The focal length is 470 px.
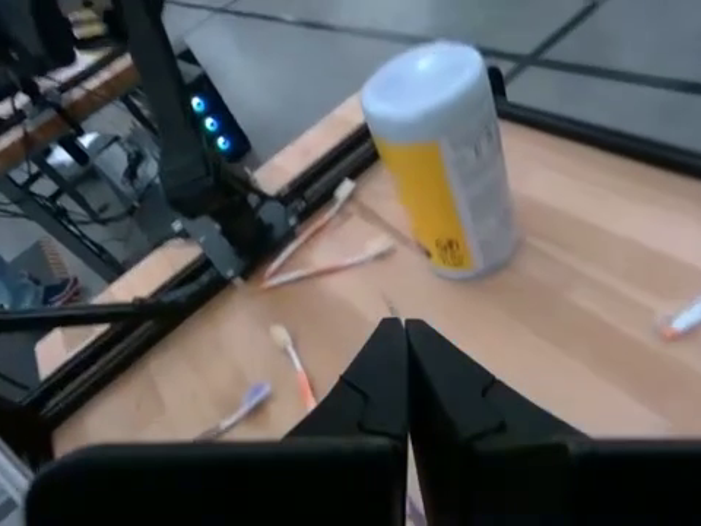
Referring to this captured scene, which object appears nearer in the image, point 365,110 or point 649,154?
point 365,110

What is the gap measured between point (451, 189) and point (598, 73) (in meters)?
2.197

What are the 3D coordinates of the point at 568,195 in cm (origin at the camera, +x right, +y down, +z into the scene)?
(24.3, -7.6, 51.8)

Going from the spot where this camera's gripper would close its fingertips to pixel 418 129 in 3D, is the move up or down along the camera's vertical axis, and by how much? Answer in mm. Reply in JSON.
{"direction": "up", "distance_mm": 121}

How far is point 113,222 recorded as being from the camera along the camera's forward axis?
209.1cm

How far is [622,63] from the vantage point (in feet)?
6.920

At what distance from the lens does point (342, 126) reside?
2.576ft

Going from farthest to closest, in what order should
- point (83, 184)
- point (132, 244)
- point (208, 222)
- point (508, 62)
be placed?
point (83, 184), point (508, 62), point (132, 244), point (208, 222)

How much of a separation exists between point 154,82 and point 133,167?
2.115m

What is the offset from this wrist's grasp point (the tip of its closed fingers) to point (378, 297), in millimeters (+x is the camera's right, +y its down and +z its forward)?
(19, 20, 420)

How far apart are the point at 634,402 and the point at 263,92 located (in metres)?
3.130

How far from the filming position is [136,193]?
2.236 m

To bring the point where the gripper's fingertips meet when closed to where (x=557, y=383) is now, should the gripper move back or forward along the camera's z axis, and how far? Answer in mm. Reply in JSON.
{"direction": "forward", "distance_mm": 286}

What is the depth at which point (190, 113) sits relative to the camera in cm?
55.4

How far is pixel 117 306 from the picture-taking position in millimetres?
578

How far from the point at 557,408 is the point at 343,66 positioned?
9.584ft

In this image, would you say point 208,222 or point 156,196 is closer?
point 208,222

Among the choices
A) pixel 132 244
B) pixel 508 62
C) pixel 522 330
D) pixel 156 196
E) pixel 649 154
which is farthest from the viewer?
pixel 508 62

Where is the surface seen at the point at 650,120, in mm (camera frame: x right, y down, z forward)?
(1202, -570, 1846)

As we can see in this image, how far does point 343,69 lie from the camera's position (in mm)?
2933

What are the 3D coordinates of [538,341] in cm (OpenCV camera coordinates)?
(17.0, 7.1, 42.5)

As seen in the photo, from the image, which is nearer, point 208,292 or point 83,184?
point 208,292

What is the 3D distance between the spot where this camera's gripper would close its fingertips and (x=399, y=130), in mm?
290

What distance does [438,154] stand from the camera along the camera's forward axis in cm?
37.6

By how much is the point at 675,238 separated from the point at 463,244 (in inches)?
7.84

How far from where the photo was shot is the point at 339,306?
0.543 m

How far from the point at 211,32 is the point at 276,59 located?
1388 millimetres
